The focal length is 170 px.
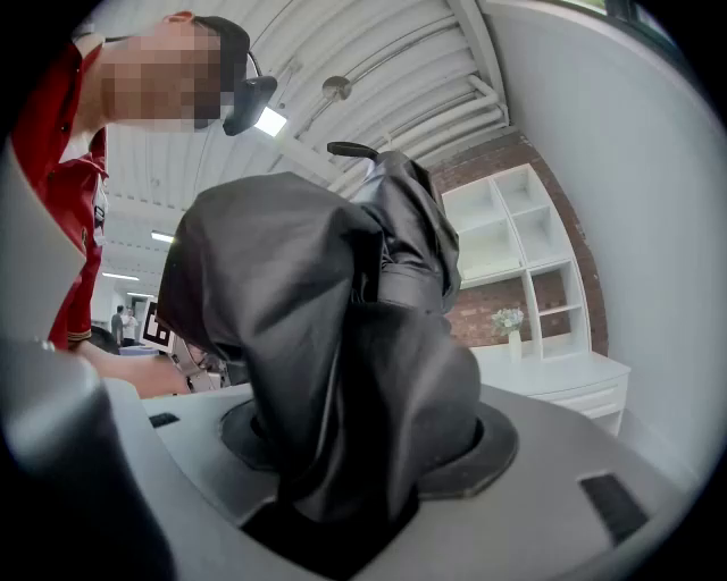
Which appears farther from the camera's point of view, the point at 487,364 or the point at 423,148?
the point at 423,148

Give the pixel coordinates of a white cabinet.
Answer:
(568, 380)

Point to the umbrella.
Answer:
(342, 339)

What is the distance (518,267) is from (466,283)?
12.65 inches

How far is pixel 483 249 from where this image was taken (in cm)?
108.5

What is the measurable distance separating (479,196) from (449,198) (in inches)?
9.52

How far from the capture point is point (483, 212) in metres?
1.090

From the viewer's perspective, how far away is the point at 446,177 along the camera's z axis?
1.384 m

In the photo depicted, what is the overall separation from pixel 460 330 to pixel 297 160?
223.2 centimetres

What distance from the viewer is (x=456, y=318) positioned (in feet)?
4.082

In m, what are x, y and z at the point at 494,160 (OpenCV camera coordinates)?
(1.163, -1.156, 1.099)

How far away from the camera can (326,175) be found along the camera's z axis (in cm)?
172.3

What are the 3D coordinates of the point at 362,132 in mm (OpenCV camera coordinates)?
(-22, -1665, 1440)

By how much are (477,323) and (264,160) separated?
2.705 meters

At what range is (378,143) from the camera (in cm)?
156.3

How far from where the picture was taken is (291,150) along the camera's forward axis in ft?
4.418

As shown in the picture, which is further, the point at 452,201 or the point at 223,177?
the point at 223,177

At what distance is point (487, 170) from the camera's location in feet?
3.749

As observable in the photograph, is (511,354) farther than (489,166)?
No
